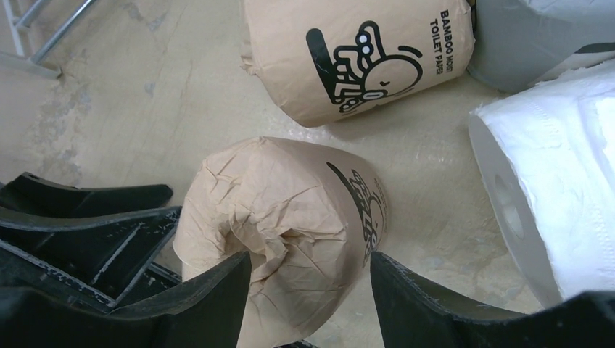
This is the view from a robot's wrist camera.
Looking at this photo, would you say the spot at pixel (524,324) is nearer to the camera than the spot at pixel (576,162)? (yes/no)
Yes

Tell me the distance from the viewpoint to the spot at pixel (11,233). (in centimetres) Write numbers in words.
Nineteen centimetres

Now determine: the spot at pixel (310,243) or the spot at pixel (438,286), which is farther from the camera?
The spot at pixel (310,243)

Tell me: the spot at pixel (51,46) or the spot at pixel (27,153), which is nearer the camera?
The spot at pixel (51,46)

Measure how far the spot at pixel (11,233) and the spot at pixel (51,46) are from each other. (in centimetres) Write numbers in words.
Twenty-eight centimetres

